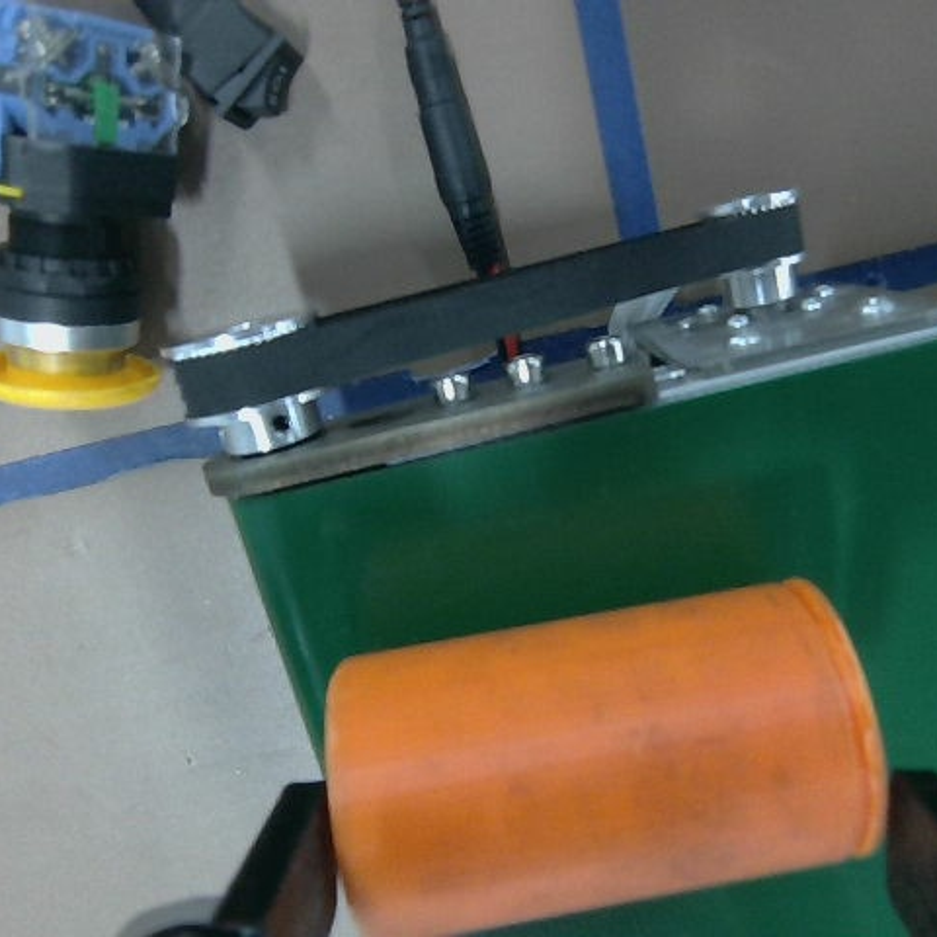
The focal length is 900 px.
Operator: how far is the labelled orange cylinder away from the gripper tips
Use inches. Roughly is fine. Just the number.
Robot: 1
